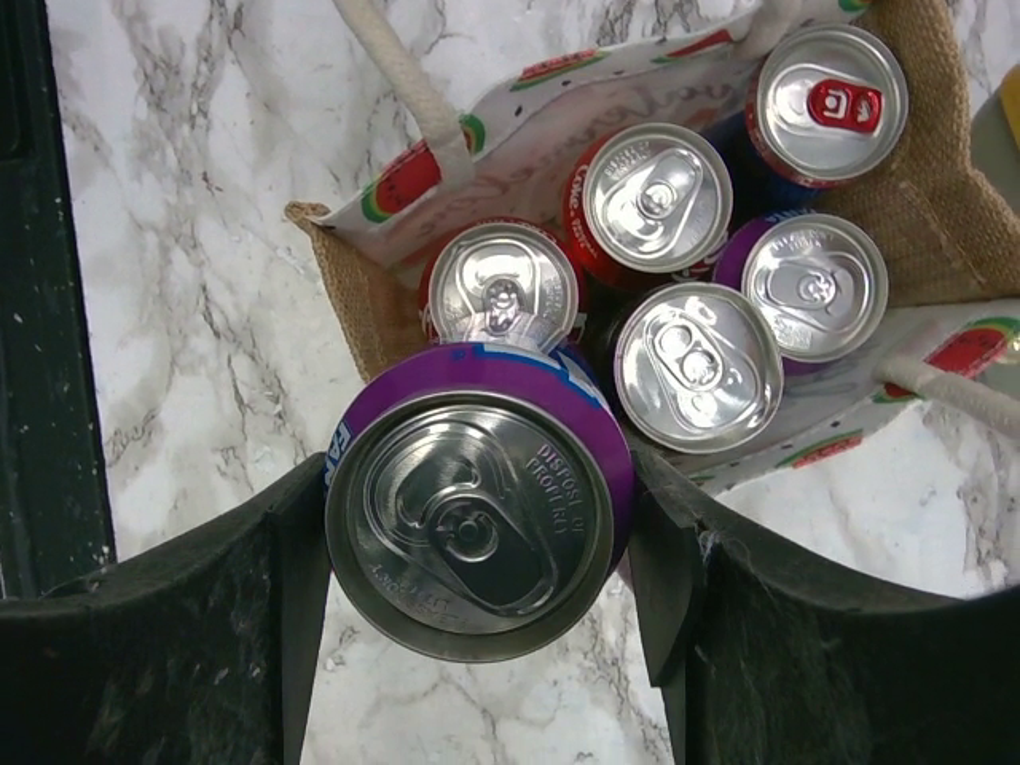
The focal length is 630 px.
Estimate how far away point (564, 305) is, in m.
0.226
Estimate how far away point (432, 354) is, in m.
0.124
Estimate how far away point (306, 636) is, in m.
0.115
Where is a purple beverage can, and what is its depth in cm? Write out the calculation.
Position in the image: (480, 469)
Endpoints: (479, 343), (479, 660)
Size in the image = 660 − 343 = 317 px
Actual size ≈ 6.2 cm
Distance = focal length × actual size ÷ size in the image = 630 × 6.2 ÷ 317 = 12.3 cm
